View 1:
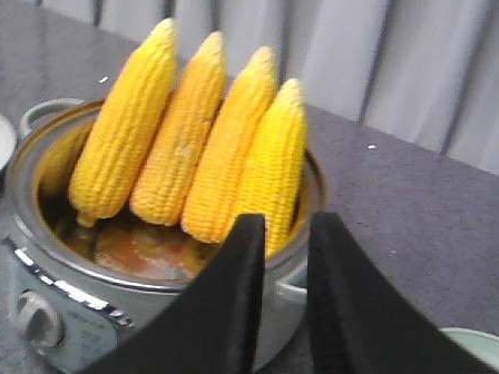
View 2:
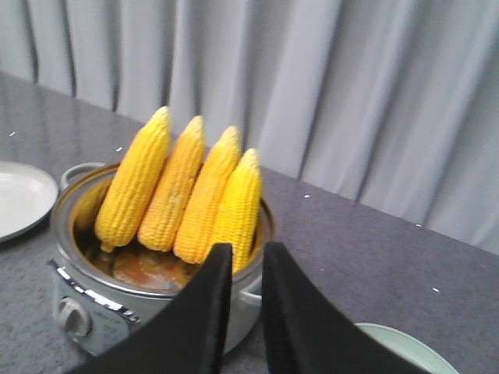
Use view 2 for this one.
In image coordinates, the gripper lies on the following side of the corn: right.
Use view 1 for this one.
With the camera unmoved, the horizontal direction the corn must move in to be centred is right.
